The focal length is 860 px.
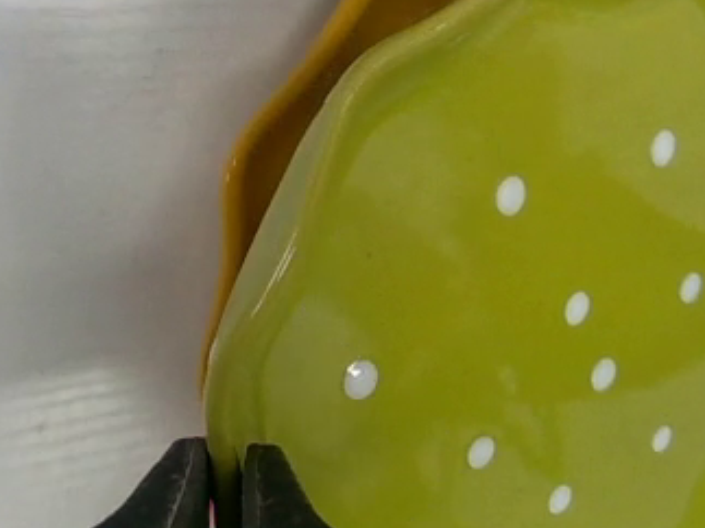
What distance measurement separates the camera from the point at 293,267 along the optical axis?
155mm

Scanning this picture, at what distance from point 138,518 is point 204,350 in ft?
0.345

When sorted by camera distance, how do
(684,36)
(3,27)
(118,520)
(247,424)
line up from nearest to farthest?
(118,520), (247,424), (3,27), (684,36)

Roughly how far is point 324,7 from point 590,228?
77 millimetres

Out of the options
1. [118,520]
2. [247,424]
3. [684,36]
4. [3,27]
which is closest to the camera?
[118,520]

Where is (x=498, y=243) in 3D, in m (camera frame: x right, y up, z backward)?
(0.030, 0.004, -0.183)

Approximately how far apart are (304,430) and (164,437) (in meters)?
0.054

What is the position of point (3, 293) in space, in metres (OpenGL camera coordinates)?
(-0.077, -0.006, -0.183)

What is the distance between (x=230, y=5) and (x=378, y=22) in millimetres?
33

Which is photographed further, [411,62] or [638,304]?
[638,304]

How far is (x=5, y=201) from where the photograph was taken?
0.588 feet

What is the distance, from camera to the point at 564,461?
202 millimetres

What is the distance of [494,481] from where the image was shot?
193 millimetres

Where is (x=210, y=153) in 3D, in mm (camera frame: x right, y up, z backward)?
(-32, 25, -195)

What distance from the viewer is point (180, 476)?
0.120 metres

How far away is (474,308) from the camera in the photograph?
0.598 feet

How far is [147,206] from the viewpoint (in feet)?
0.630

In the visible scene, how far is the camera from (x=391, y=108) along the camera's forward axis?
0.166 meters

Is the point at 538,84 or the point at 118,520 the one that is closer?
the point at 118,520

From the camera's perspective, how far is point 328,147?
0.155 meters

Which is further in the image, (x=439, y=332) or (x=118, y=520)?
(x=439, y=332)

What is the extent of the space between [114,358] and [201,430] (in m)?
0.030
